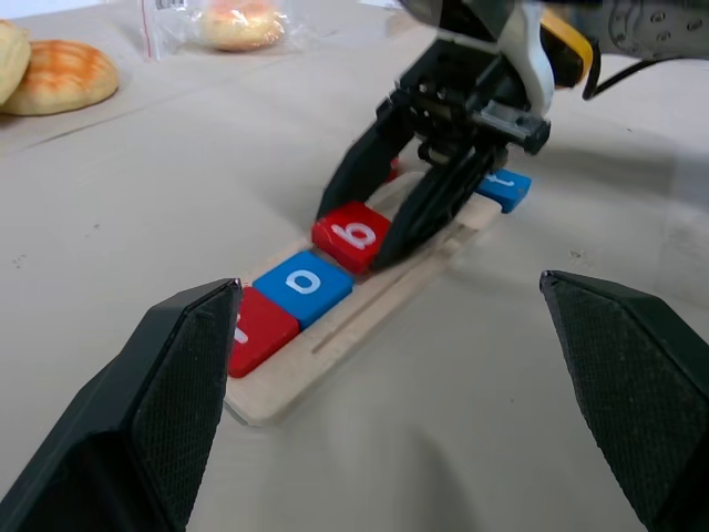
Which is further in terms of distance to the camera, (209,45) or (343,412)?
(209,45)

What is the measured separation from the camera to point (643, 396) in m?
0.068

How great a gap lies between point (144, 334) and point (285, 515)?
80 mm

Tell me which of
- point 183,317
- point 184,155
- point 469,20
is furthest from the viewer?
point 184,155

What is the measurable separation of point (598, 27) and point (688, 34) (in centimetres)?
4.3

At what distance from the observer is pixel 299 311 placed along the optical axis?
0.559 feet

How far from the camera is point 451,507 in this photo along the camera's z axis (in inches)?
4.96

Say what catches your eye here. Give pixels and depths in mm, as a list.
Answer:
- long pale wooden tray (366, 305): 184 mm

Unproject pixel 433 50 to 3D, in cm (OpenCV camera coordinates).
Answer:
(3.6, -9.8, 19.4)

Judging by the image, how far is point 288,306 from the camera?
172 millimetres

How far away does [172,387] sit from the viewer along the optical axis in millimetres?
67

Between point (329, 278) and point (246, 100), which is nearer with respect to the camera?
point (329, 278)

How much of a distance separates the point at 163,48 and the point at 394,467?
0.457m

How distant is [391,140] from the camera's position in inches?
8.56

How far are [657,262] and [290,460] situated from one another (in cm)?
20.4

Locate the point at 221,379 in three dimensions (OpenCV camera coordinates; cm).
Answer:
(-2.7, 2.3, 8.9)

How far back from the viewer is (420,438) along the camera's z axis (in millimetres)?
142

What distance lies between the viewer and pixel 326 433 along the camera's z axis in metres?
0.142
